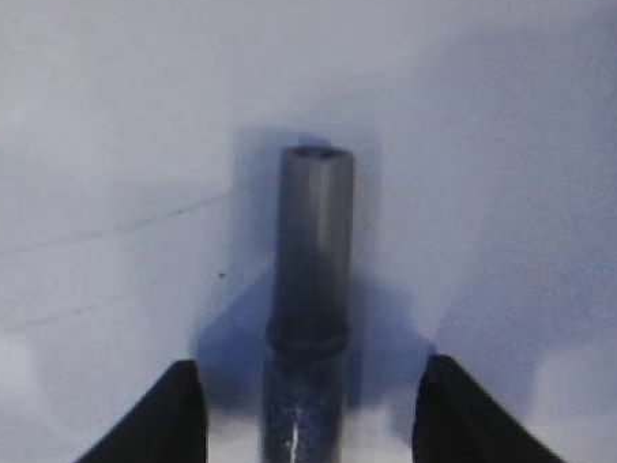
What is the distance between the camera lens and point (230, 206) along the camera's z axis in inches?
4.46

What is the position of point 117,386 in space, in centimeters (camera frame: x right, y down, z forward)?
(-3.6, 2.9, 12.5)

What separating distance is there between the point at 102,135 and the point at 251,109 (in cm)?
2.5

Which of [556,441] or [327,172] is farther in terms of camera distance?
[556,441]

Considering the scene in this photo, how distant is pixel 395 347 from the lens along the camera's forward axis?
0.391 feet

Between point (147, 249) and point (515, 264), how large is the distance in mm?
63

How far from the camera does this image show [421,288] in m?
0.116

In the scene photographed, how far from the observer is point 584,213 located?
11.0cm

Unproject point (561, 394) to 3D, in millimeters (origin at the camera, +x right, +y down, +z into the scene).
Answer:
(45, 29, 120)

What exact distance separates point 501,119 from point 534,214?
0.017 metres

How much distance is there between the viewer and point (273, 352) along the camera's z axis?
0.110 m

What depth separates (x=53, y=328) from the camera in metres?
0.123

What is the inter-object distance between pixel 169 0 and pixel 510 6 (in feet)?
0.170

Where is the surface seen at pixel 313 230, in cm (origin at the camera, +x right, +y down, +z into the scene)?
(0.1, 0.0, 10.3)

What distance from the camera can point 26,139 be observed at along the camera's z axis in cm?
11.2

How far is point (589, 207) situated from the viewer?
0.359ft

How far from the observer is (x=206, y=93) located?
10.8 cm

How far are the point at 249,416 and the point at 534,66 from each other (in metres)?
0.079

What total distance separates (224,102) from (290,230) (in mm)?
24
